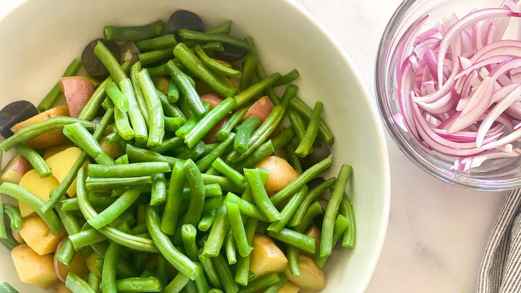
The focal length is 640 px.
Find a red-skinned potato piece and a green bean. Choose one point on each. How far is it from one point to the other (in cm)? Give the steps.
Red-skinned potato piece: at (217, 126), depth ~ 40.2 cm
Green bean: at (333, 211), depth ~ 39.1 cm
Gap across the image ~ 8.8 cm
Depth gap = 40.2 - 39.1 = 1.1 cm
Straight-line distance = sqrt(gap across the image**2 + depth gap**2) = sqrt(8.8**2 + 1.1**2) = 8.9 cm
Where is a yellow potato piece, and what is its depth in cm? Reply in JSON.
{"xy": [48, 135], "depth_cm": 39.8}
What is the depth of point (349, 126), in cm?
40.9
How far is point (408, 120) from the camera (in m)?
0.410
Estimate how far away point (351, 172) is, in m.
0.409
